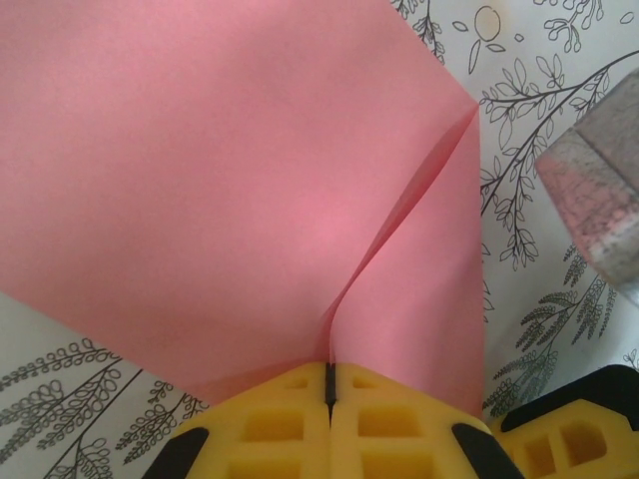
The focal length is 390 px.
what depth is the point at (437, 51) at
It's roughly 9.8 centimetres from the lens.
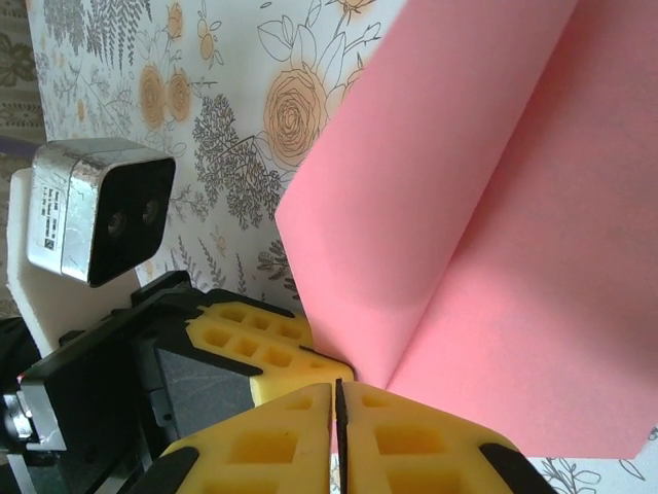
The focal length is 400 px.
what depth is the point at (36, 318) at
It's roughly 13.3 centimetres from the lens.
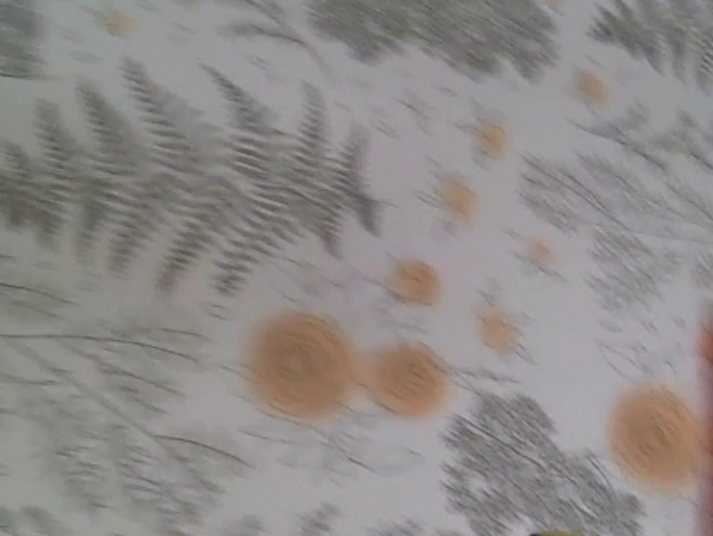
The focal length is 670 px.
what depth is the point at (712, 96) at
It's roughly 33.5 centimetres from the lens.
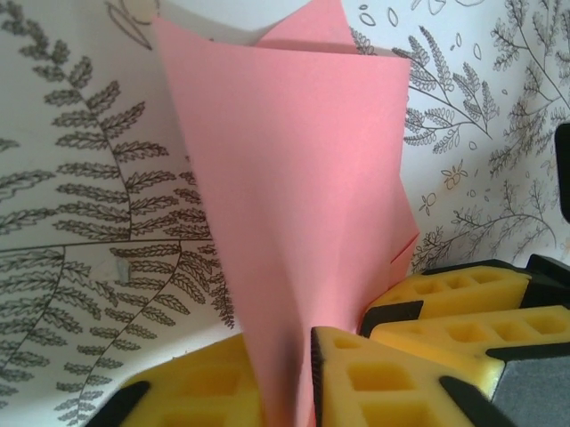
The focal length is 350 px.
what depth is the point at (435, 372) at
It's roughly 6.4 centimetres from the lens.
